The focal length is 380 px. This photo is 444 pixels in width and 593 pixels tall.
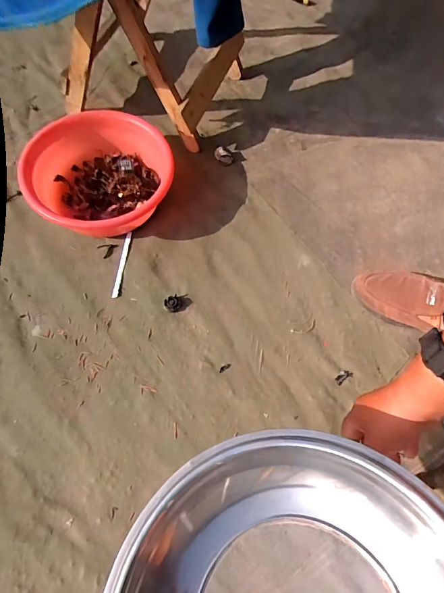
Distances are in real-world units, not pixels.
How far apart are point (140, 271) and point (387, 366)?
0.460 m

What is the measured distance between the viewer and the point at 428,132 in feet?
2.958

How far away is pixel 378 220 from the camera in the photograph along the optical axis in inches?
30.60

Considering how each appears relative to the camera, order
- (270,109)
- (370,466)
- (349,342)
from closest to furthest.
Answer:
(370,466), (349,342), (270,109)

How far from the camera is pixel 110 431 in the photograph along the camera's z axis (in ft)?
1.907

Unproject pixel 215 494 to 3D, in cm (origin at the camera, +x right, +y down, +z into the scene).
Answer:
(-0.5, 16.4, 31.6)

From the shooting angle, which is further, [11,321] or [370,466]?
[11,321]

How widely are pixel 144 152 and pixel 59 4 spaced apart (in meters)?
0.272

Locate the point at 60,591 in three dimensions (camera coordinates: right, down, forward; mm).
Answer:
(-211, 386, 500)

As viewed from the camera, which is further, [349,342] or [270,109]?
[270,109]

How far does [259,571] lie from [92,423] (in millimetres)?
315

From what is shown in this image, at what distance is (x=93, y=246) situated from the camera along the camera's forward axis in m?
0.712

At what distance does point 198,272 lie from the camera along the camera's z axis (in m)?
0.696

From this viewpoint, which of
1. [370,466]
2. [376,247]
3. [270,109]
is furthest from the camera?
[270,109]

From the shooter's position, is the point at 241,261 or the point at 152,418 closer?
the point at 152,418

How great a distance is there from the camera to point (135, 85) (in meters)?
0.884

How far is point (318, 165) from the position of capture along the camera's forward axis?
32.49 inches

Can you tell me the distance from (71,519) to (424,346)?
1.679ft

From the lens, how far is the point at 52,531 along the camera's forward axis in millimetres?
526

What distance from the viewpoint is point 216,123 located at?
854 millimetres

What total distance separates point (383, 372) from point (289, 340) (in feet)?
0.541

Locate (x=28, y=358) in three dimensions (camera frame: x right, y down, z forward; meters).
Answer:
(-0.311, 0.100, 0.612)

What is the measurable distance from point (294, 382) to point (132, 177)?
0.480 meters
